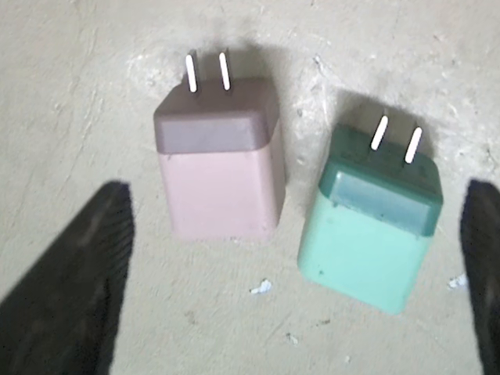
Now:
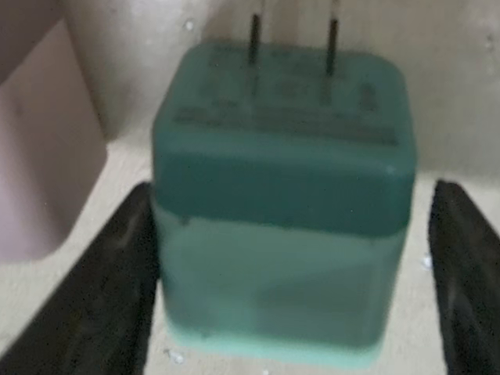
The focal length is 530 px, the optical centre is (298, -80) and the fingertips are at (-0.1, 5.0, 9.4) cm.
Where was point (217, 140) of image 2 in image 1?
[357, 170]
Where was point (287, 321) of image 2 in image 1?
[365, 273]
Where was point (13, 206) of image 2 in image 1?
[263, 203]
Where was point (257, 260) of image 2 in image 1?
[361, 235]
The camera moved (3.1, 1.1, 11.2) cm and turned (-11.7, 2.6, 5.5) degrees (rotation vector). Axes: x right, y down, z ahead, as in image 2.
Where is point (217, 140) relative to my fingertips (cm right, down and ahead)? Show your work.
Same point in image 1: (357, 170)
Lens distortion: small
Corrected for the turn = (357, 170) rotated by (11.7, -2.6, -5.5) degrees = (346, 42)
Shift in x = 346 - 217 = 129 px
Pixels from centre = 346 - 298 = 48 px
Depth = (focal length * move right - pixels from centre * move ahead) / shift = (530 * 3.1 - 48 * 11.2) / 129 = (1643 - 537.6) / 129 = 1105.4 / 129 = 8.6 cm
Right of the camera: about -1.3 cm
Down from the camera: about 3.3 cm
From the fingertips = (right, down, depth) - fingertips = (-1.3, 3.3, 8.6) - (-0.1, 5.0, 9.4) = (-1.2, -1.7, -0.8) cm
Would closing now pinch that exact spot? no
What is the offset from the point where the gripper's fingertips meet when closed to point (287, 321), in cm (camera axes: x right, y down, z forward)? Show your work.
Same point in image 1: (365, 273)
Lens distortion: small
Corrected for the turn = (365, 273) rotated by (11.7, -2.6, -5.5) degrees = (360, 127)
Shift in y = 127 - 321 = -194 px
Pixels from centre = 127 - (-80) = 207 px
Depth = (focal length * move down - pixels from centre * move ahead) / shift = (530 * 1.1 - 207 * 11.2) / (-194) = (583 - 2318.4) / (-194) = -1735.4 / (-194) = 8.9 cm
Right of the camera: about -0.2 cm
Down from the camera: about 6.4 cm
From the fingertips = (right, down, depth) - fingertips = (-0.2, 6.4, 8.9) - (-0.1, 5.0, 9.4) = (-0.1, 1.4, -0.5) cm
Would closing now pinch that exact spot? yes
